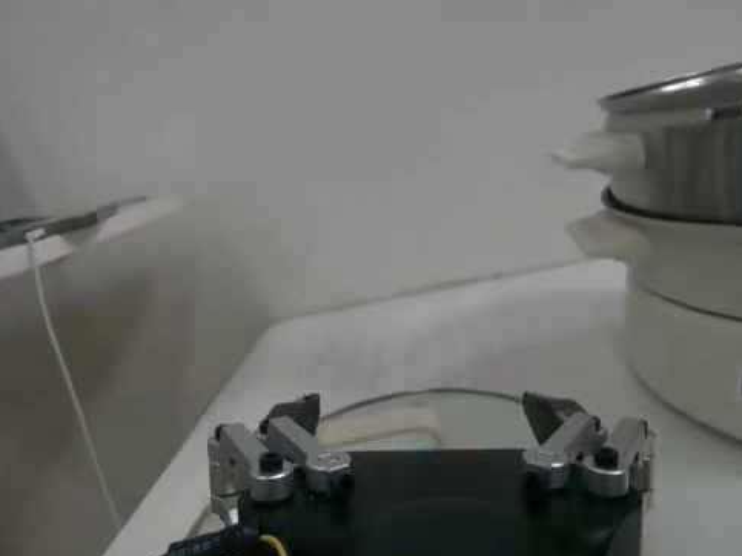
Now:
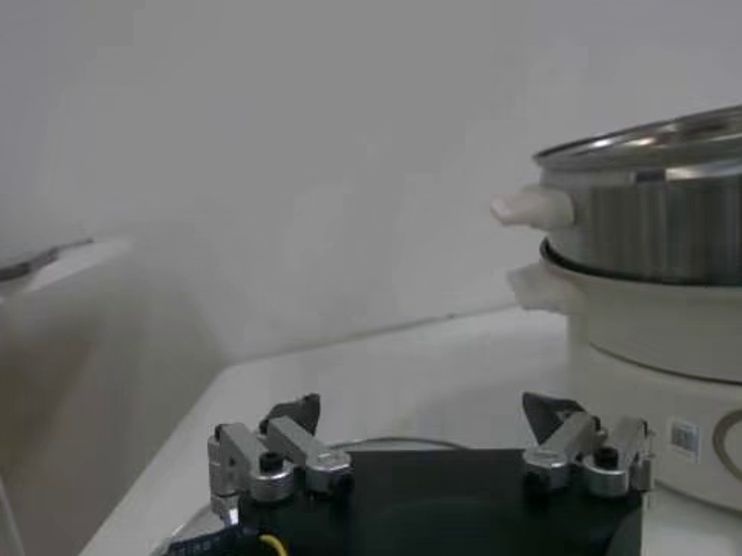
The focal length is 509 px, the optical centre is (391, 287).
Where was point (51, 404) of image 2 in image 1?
[111, 358]
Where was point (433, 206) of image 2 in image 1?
[482, 163]
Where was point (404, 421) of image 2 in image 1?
[454, 375]
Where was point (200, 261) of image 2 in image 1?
[249, 220]
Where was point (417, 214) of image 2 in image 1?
[464, 171]
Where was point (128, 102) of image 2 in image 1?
[178, 60]
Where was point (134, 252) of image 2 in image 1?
[186, 211]
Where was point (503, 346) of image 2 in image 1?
[552, 304]
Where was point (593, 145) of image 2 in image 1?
[662, 89]
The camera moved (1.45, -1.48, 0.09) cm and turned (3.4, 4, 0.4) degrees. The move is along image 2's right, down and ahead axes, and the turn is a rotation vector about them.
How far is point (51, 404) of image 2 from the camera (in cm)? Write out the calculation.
Match in image 1: (111, 358)
Lens distortion: small
Corrected for the turn = (111, 358) rotated by (-3.4, -4, -0.4) degrees = (60, 395)
Parallax in x = 60 − 51 = 9 px, too small to triangulate
Depth by eye ≈ 75.0 cm
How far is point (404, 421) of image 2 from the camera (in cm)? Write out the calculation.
Match in image 1: (454, 375)
Lens distortion: small
Corrected for the turn = (454, 375) rotated by (-3.4, -4, -0.4) degrees = (419, 406)
Parallax in x = 419 − 404 = 15 px
Pixels from centre = 419 − 391 = 28 px
Depth = (focal length × move right − pixels from centre × move ahead) ÷ parallax = (509 × 1.45 − 28 × 0.09) ÷ 15 = (738.05 − 2.52) ÷ 15 = 735.53 ÷ 15 = 49.0 cm
